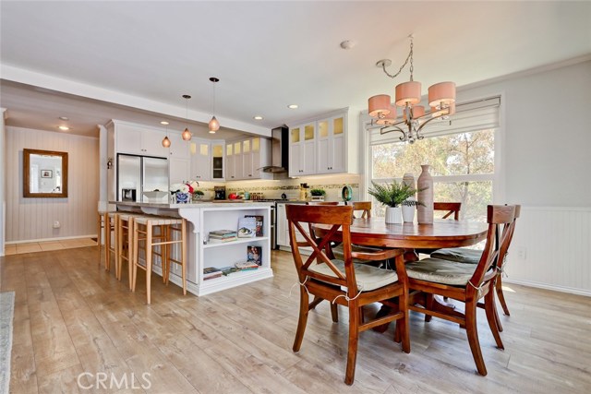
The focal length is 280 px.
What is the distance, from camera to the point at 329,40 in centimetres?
241

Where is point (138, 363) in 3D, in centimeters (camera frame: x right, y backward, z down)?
(-91, -160, 96)

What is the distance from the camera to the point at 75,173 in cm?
608

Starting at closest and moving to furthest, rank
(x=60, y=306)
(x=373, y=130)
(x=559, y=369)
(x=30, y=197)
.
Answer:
(x=559, y=369) → (x=60, y=306) → (x=373, y=130) → (x=30, y=197)

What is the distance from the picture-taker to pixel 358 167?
4.49 metres

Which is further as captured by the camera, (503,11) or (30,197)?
(30,197)

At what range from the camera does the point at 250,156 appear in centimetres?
597

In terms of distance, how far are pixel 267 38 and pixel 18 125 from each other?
5.82 meters

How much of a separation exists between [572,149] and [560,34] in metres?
1.18

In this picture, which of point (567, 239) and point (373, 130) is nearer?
point (567, 239)

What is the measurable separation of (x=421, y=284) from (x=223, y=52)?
256 cm

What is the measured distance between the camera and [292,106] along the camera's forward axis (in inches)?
165

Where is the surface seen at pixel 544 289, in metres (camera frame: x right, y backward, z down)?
(2.61, -2.89, 0.97)

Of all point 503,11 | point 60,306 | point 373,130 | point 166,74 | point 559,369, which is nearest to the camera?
point 559,369

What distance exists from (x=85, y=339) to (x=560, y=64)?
4.85 metres

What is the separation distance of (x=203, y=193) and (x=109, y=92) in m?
3.50

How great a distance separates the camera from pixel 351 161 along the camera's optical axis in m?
4.37

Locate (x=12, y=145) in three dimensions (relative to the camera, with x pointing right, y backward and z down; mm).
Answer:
(-5503, -5367, -1005)

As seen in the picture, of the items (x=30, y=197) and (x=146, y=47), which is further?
(x=30, y=197)

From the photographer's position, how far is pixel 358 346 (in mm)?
1794

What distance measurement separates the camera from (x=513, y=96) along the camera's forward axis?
3.15 metres

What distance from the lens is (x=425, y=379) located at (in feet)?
4.79

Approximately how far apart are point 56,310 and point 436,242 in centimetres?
297
